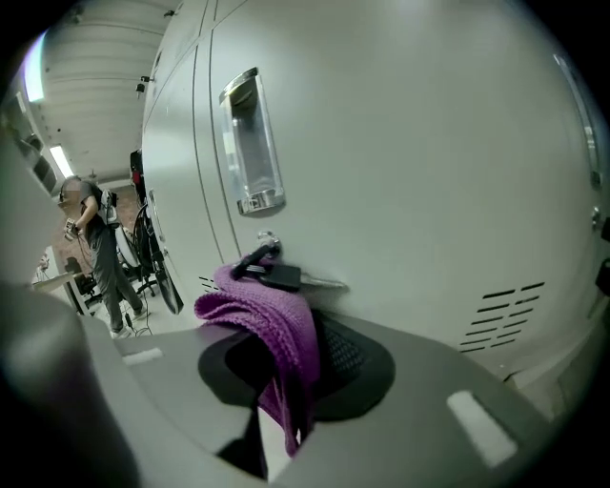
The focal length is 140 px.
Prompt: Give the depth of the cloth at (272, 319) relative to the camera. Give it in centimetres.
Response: 6.8 centimetres.

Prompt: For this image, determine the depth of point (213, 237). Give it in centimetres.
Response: Around 13.4 centimetres.

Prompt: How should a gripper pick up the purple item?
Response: Pinch a fold and lift gently

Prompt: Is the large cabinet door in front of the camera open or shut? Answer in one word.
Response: Shut

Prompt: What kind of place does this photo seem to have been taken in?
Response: An indoor workshop or lab

